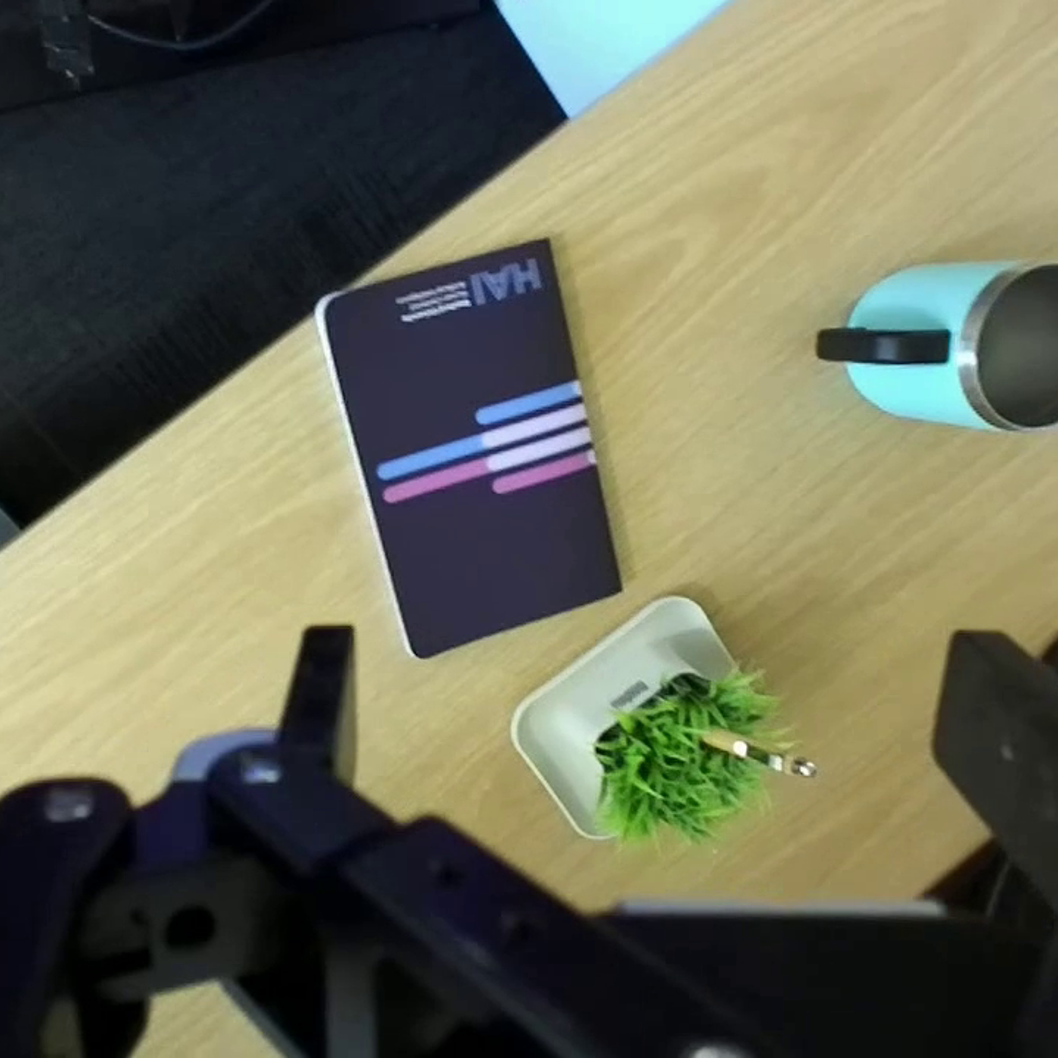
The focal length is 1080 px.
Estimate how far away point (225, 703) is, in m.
0.609
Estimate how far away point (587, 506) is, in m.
0.626
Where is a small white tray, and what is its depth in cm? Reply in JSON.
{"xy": [666, 644], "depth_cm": 66.3}
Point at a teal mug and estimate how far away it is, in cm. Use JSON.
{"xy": [973, 347], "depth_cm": 55.4}
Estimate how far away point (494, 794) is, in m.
0.661
